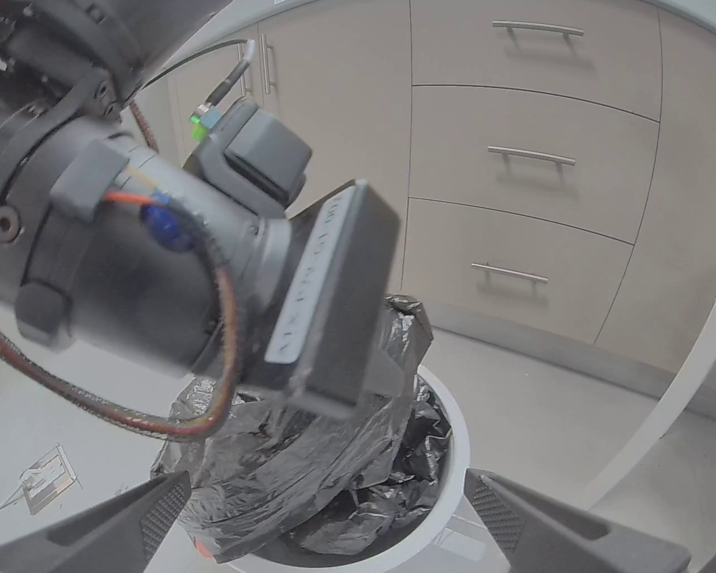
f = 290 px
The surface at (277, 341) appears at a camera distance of 5.8cm.
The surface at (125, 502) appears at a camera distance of 4.6cm.
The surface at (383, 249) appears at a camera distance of 6.5cm.
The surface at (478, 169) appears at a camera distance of 52.7cm.
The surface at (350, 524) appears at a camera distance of 13.0cm.
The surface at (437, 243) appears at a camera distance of 62.4cm.
